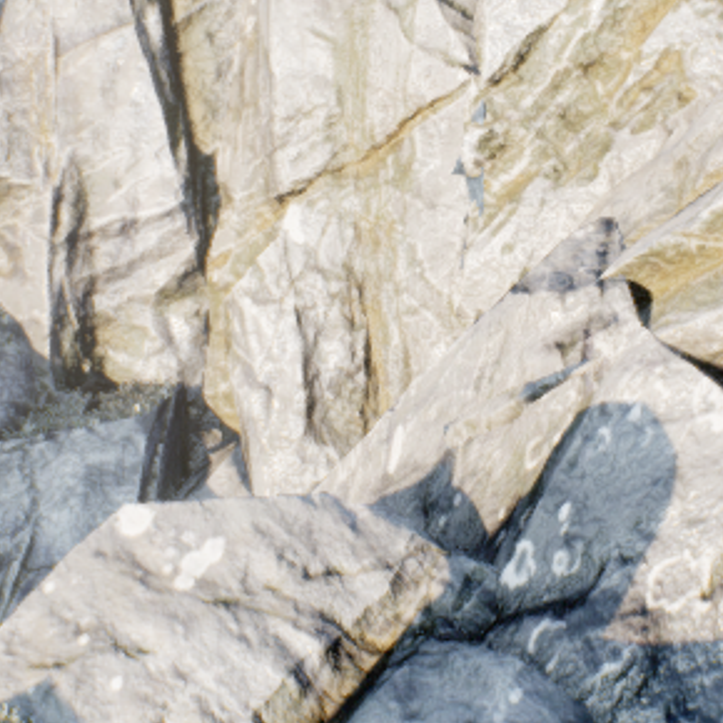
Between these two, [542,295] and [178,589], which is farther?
[542,295]

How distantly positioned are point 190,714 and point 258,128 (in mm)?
14771

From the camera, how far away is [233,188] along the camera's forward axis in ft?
66.9

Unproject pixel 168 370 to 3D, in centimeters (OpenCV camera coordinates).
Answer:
(-475, 1, 2162)

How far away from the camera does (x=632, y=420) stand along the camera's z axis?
25.3 feet

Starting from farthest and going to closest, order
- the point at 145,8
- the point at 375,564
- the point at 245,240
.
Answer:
1. the point at 145,8
2. the point at 245,240
3. the point at 375,564

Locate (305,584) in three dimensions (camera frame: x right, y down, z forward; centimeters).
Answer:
(-46, 200, 831)

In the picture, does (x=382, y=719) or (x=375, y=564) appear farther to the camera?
(x=375, y=564)

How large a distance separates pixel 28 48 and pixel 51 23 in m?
0.99

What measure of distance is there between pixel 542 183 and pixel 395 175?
3482 millimetres

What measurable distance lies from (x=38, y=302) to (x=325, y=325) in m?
9.50

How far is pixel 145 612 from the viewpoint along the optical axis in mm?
8316

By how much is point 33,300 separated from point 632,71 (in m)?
16.8

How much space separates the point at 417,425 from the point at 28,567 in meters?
12.5

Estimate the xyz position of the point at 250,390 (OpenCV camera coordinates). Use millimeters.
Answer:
(-2263, 451, 18121)

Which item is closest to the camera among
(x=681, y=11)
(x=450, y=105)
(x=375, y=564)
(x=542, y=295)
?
(x=375, y=564)

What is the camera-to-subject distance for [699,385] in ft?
24.1

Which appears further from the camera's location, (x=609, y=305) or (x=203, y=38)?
(x=203, y=38)

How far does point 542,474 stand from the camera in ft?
28.0

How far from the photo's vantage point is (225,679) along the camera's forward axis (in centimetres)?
778

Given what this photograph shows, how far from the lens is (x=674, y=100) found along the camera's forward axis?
11839mm

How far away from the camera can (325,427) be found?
16.8 meters

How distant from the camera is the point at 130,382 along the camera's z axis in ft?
72.6
